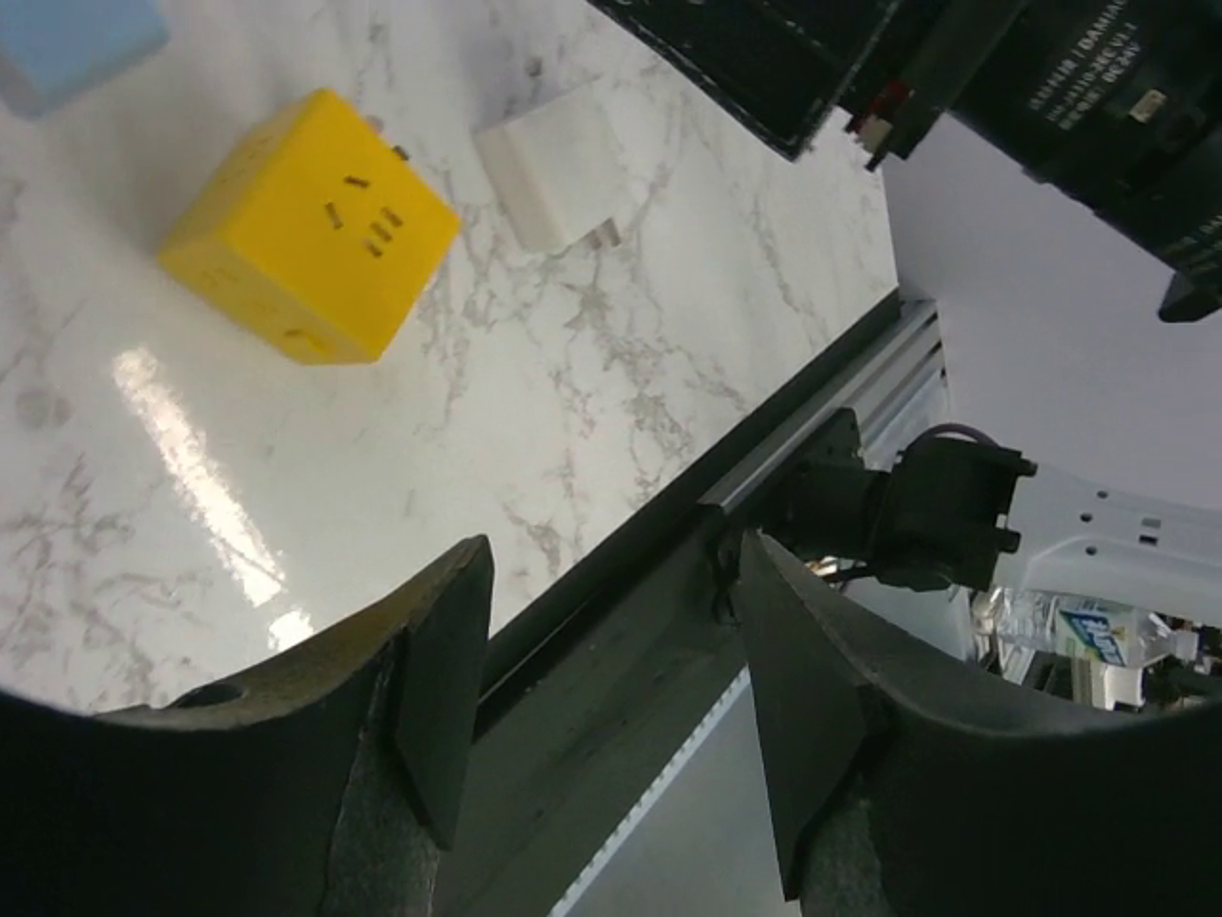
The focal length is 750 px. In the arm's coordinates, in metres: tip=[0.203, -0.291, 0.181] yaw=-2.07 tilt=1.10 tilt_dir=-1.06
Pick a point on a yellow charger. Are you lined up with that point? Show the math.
Yellow charger: pixel (316, 237)
Spot straight below the gripper: (268, 504)
Error right in the picture ≈ -0.011 m, after correcting for the viewing angle (in raw pixels, the point is right of the landing spot)
Error up in the picture ≈ 0.082 m
Picture right, in the arm's axes = (cos(yaw), sin(yaw)) = (cos(-2.07), sin(-2.07)) = (-0.479, -0.878)
Picture up, in the arm's axes = (-sin(yaw), cos(yaw)) = (0.878, -0.479)
Move = error right * picture right + error up * picture up = -0.011 * (-0.479, -0.878) + 0.082 * (0.878, -0.479) = (0.077, -0.030) m
Goal = tip + move = (0.203, -0.291) + (0.077, -0.030) = (0.280, -0.321) m
Distance to move = sqrt(0.077^2 + (-0.030)^2) = 0.083 m
Lined up (within 0.02 m)? 0.083 >= 0.02, so no
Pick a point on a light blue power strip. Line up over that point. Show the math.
Light blue power strip: pixel (62, 46)
Spot straight below the gripper: (268, 504)
Error right in the picture ≈ -0.064 m
Error up in the picture ≈ 0.127 m
Picture right, in the arm's axes = (cos(yaw), sin(yaw)) = (cos(-2.07), sin(-2.07)) = (-0.479, -0.878)
Picture up, in the arm's axes = (-sin(yaw), cos(yaw)) = (0.878, -0.479)
Move = error right * picture right + error up * picture up = -0.064 * (-0.479, -0.878) + 0.127 * (0.878, -0.479) = (0.142, -0.005) m
Goal = tip + move = (0.203, -0.291) + (0.142, -0.005) = (0.345, -0.296) m
Distance to move = sqrt(0.142^2 + (-0.005)^2) = 0.142 m
Already lined up (within 0.02 m)? 0.142 >= 0.02, so no
